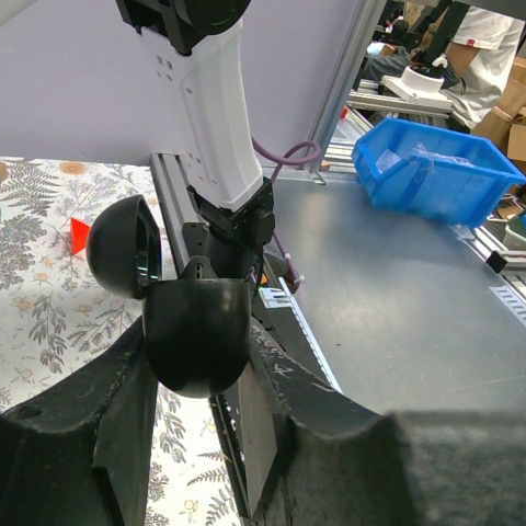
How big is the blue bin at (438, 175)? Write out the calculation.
Real span ≈ 25.9 cm
Edge pixels: (353, 155), (507, 190)
Span in pixels = sqrt((507 - 353)^2 + (190 - 155)^2) = 158 px
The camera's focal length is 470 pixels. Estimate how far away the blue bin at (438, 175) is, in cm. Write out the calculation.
Distance = focal length * real span / span in pixels = 470 * 25.9 / 158 = 77.0 cm
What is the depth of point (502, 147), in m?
2.765
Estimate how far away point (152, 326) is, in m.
0.098
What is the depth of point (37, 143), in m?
0.745
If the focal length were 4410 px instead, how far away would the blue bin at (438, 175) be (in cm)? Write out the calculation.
Distance = focal length * real span / span in pixels = 4410 * 25.9 / 158 = 722.9 cm
